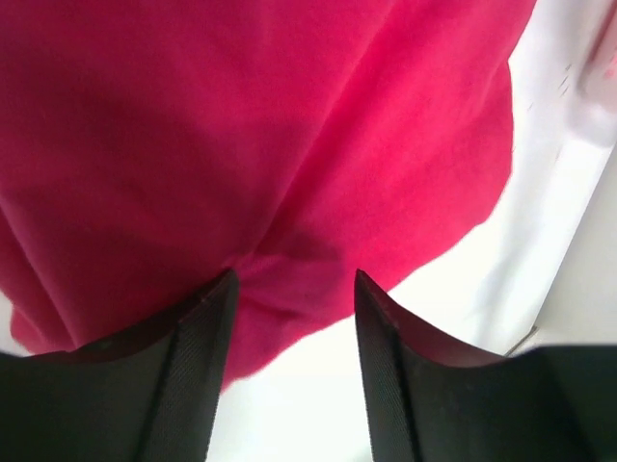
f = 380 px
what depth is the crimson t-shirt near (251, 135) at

11.9 cm

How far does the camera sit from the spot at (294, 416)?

24.7 cm

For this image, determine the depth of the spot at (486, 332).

47.3 cm

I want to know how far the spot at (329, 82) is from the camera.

12.8 cm

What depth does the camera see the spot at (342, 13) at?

12.0 cm

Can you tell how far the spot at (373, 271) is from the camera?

20.1 cm

